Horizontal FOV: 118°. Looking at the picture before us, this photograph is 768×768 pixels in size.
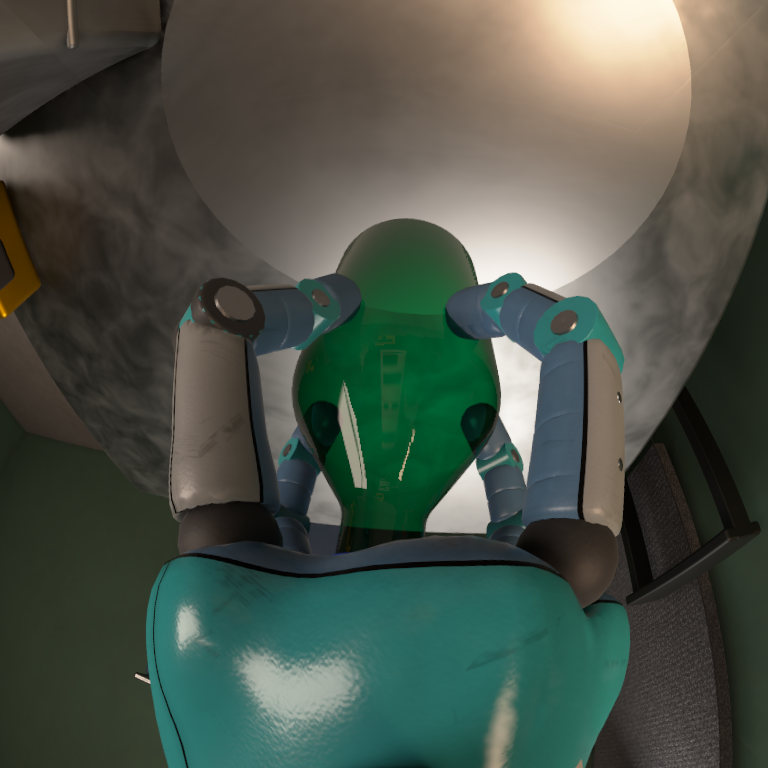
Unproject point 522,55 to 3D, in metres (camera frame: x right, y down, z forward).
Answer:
(0.066, -0.156, 0.120)

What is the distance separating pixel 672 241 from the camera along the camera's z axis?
0.22 metres

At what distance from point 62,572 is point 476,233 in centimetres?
286.9

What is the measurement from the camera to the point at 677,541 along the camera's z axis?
95.9 cm

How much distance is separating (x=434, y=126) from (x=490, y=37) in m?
0.06

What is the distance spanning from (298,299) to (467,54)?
0.15 meters

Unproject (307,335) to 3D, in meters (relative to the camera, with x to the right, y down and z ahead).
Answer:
(-0.018, -0.012, 0.087)

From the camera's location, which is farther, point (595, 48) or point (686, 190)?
point (686, 190)

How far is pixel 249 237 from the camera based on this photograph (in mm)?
202

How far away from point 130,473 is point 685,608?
1.63m

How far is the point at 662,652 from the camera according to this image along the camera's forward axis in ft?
2.75

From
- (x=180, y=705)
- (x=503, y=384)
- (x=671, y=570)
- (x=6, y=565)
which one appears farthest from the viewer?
(x=6, y=565)

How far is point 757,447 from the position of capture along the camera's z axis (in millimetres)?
717

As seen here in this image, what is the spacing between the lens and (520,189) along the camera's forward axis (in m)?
0.17

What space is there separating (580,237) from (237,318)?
7.73 inches

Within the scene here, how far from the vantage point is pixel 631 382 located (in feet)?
1.05

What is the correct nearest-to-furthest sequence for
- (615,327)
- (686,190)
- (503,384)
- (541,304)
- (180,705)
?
1. (180,705)
2. (541,304)
3. (686,190)
4. (615,327)
5. (503,384)

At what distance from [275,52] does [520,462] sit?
8.65 inches

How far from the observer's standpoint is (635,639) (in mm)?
1027

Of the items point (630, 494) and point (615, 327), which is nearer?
point (615, 327)

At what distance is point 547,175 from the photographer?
162 mm

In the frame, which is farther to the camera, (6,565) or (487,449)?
(6,565)

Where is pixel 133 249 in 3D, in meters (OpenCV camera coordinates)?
(-0.224, -0.120, 0.267)
